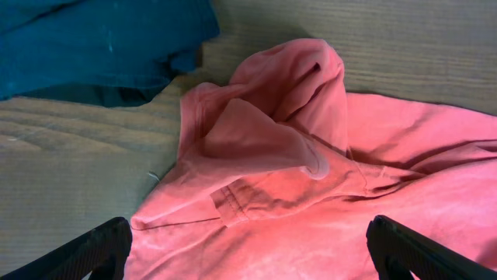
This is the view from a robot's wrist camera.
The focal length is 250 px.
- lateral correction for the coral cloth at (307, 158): Right: 41 mm
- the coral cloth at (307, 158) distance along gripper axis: 84 mm
